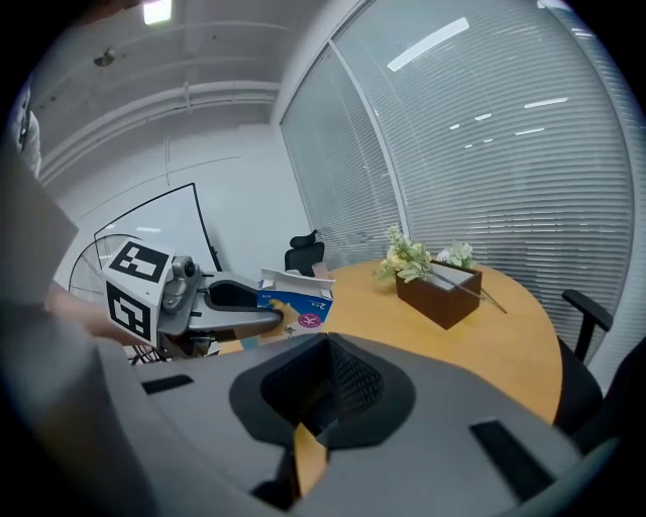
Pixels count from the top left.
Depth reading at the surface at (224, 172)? 135.0 centimeters
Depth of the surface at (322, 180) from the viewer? 122.2 centimeters
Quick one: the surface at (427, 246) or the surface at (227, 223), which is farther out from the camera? the surface at (227, 223)
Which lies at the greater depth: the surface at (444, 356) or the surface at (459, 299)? the surface at (459, 299)
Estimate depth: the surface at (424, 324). 30.1 centimeters
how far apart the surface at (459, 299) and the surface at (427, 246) 54.3 centimeters
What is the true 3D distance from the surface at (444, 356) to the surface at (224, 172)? 206.3 centimeters
